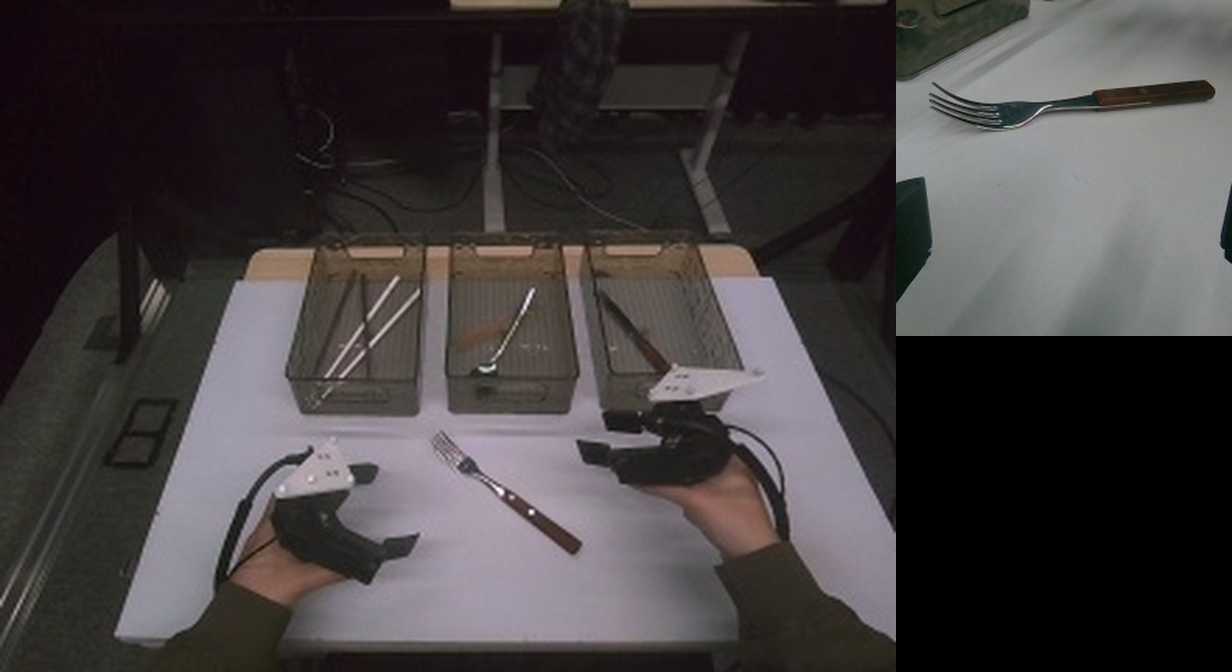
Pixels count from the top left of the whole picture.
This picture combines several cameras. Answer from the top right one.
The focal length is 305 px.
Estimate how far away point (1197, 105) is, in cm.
23.0
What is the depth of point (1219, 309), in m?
0.131
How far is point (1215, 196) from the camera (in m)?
0.174
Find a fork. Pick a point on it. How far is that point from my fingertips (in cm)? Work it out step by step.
Where the fingertips would meet: at (1073, 188), depth ≈ 11.4 cm
Fork: at (1030, 111), depth ≈ 19.4 cm
Ahead = object depth − fingertip depth = 19.4 − 11.4 = 8.0 cm
Right of the fingertips ≈ -2.0 cm
Down from the fingertips ≈ -4.4 cm
Straight-line distance = √(ahead² + right² + down²) = √(8.0² + (-2.0)² + (-4.4)²) = 9.3 cm
